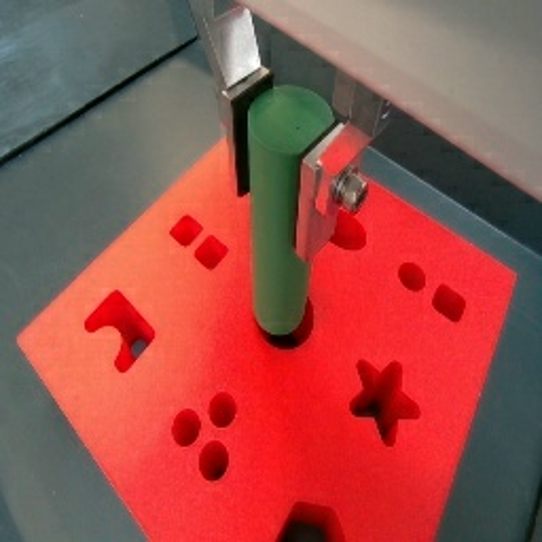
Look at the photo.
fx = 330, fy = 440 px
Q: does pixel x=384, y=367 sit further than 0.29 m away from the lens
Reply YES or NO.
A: NO
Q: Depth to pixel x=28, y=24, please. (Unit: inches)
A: Estimated at 14.2 in.
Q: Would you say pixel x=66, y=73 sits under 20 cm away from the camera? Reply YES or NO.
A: NO
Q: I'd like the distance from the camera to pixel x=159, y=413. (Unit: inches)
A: Roughly 7.0 in from the viewpoint.
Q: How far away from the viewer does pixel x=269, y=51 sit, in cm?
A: About 40.1 cm from the camera.
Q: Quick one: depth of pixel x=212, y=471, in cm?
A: 18.1 cm or so.
